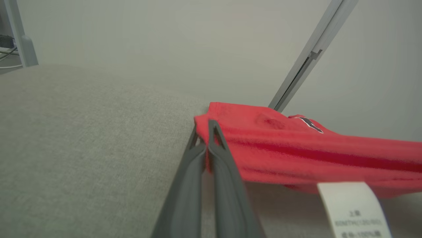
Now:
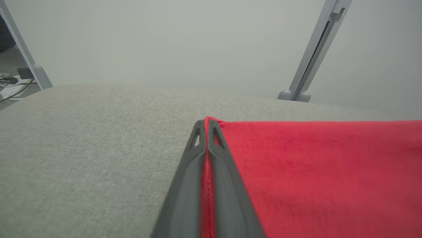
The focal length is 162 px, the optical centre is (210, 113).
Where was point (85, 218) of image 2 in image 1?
[94, 180]
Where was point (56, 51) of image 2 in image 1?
[51, 27]
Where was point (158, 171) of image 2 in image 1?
[156, 153]
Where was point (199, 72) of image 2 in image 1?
[191, 78]
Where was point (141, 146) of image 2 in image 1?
[142, 132]
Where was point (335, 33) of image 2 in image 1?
[311, 68]
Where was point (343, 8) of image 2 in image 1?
[320, 50]
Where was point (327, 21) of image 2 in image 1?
[307, 57]
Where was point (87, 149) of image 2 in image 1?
[93, 126]
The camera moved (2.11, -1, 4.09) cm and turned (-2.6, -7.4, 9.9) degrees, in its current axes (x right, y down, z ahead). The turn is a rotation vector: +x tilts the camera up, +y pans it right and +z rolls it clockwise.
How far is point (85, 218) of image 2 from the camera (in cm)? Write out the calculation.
In image 1: (94, 180)
Lens distortion: too large to triangulate
Depth ~ 12.1 cm
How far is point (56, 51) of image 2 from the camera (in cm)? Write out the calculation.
In image 1: (51, 27)
Lens distortion: too large to triangulate
Depth ~ 57.5 cm
